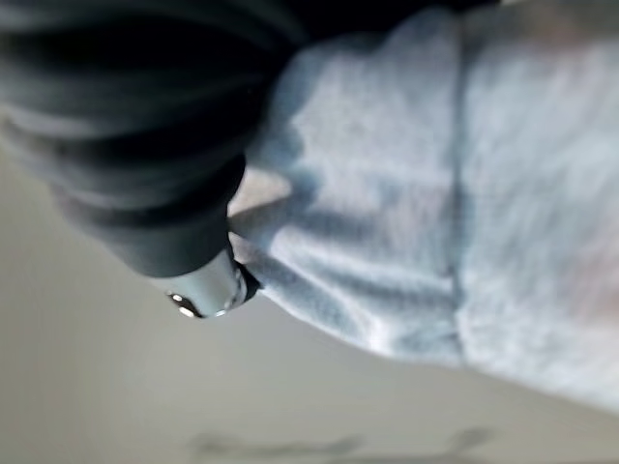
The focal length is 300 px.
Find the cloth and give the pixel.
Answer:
[435,193]

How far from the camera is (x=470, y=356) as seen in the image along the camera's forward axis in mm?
103

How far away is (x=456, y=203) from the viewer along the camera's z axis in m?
0.08

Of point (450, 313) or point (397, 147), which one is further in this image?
point (450, 313)

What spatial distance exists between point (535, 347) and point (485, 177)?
5.5 cm

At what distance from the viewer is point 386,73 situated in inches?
2.69

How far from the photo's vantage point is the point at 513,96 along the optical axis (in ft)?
0.20

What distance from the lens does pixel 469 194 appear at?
0.246 ft

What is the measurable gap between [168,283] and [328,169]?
66mm

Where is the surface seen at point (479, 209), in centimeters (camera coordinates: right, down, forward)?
(4.5, -0.9, 7.6)

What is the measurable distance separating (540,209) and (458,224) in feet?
0.06

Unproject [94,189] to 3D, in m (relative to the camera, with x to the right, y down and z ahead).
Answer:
(-0.047, -0.013, 0.072)

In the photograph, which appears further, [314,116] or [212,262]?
[212,262]

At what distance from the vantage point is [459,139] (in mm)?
69

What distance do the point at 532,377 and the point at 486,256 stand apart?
0.156 ft

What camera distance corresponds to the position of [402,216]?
84mm

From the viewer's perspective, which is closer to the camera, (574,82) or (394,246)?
(574,82)

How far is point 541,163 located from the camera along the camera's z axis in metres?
0.07
